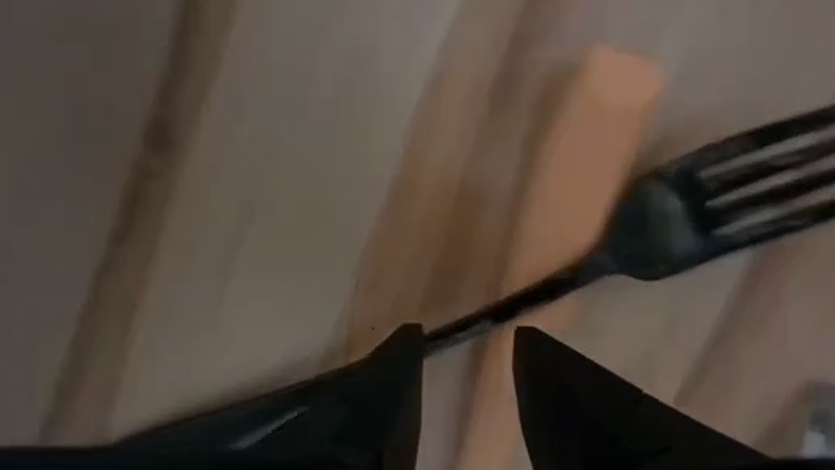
One person says the orange handle at (588, 160) is left of the black fork at (717, 178) in the camera view; another says right. Which word did the mistaken person use: right or left? -> right
For the longest reach from an image edge to the orange handle at (588, 160), should the arm enter from the left or right edge? -> left
Pushing the black fork at (717, 178) from its left side in the image, would it travel toward the middle or the edge of the photo? -> the edge
